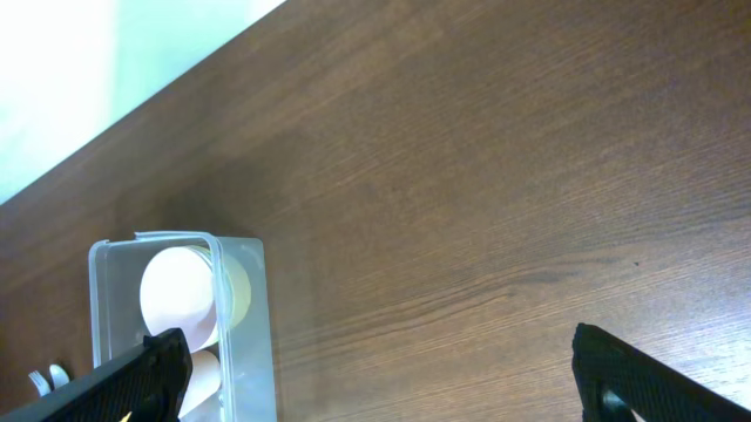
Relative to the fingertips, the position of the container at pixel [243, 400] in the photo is lower.
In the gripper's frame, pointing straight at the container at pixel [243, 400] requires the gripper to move down.
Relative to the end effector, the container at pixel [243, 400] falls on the left.
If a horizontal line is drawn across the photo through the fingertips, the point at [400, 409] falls below it.
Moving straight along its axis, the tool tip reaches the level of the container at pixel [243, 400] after 21.3 cm.
